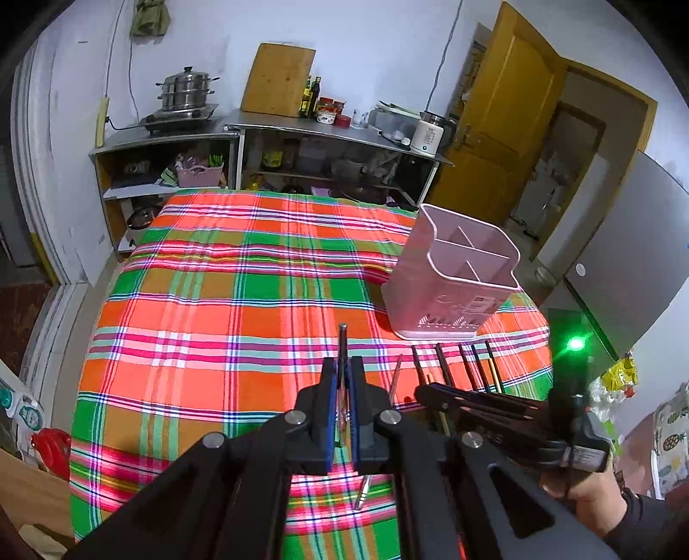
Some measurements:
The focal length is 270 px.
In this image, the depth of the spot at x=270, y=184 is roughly 1.44 meters.
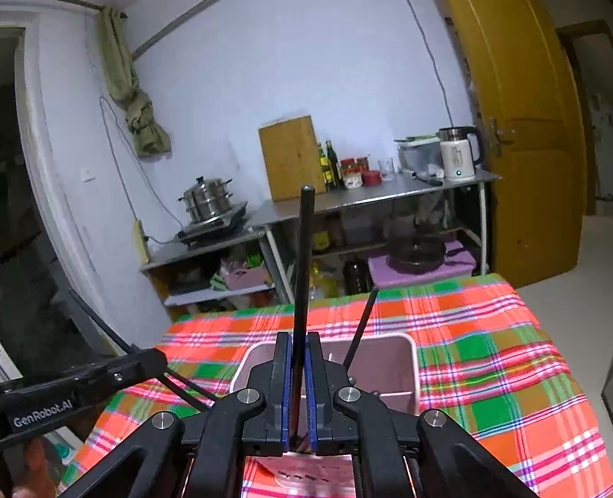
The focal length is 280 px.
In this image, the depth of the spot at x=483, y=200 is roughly 1.05 meters.
